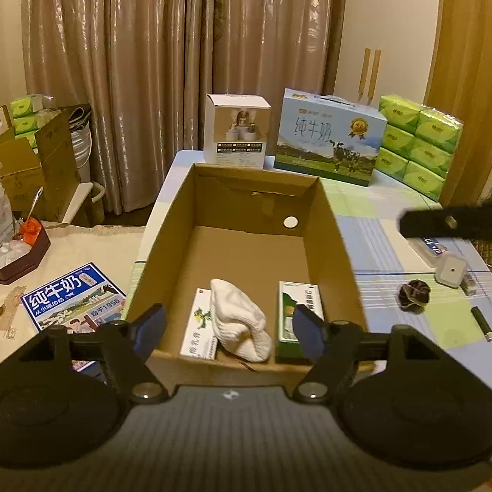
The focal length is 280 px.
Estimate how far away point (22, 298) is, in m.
0.533
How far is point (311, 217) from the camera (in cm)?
47.7
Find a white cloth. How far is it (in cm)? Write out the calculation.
Position in the image: (238, 321)
Edge pixels: (213, 327), (263, 313)
Size in pixels = √((263 - 213)² + (327 - 313)²) = 52 px
Real size ≈ 6.2 cm
Depth = focal length × real size / size in pixels = 280 × 6.2 / 52 = 33.4 cm
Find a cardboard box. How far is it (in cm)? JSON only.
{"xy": [331, 137], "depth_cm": 65.3}
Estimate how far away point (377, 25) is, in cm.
79.7
